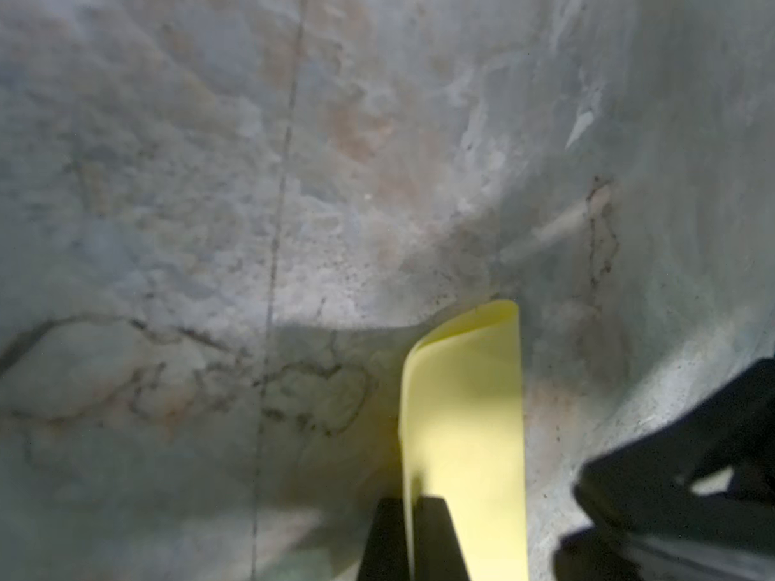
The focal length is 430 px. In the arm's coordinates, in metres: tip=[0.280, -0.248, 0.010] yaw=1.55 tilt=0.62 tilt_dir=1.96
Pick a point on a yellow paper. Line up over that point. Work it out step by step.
Yellow paper: pixel (468, 416)
Going straight down, the gripper lands at: (399, 504)
Error right in the picture ≈ 0.019 m
Error up in the picture ≈ 0.015 m
Picture right, in the arm's axes = (cos(yaw), sin(yaw)) = (cos(1.55), sin(1.55)) = (0.021, 1.000)
Picture up, in the arm's axes = (-sin(yaw), cos(yaw)) = (-1.000, 0.021)
Move = error right · picture right + error up · picture up = 0.019 · (0.021, 1.000) + 0.015 · (-1.000, 0.021) = (-0.015, 0.019) m
Goal = tip + move = (0.280, -0.248) + (-0.015, 0.019) = (0.265, -0.229) m
Length of the move = √((-0.015)² + 0.019²) = 0.024 m
Already lined up (within 0.02 m)? 0.024 ≥ 0.02, so no
